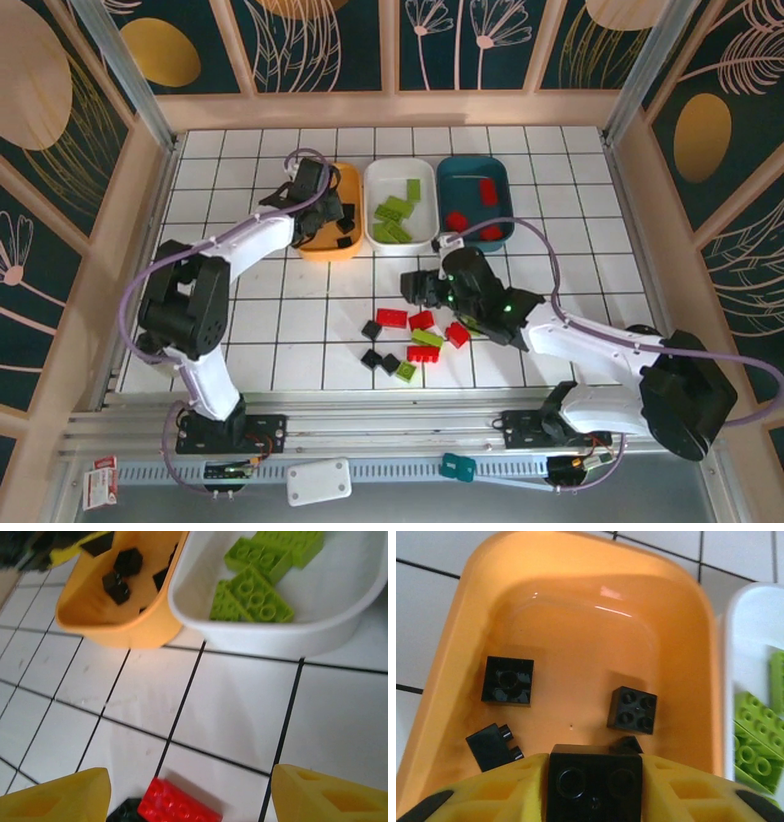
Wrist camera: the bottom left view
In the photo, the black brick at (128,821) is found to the left of the gripper.
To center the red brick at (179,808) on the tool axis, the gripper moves 0.6 cm left and 10.0 cm down.
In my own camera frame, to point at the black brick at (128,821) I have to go down.
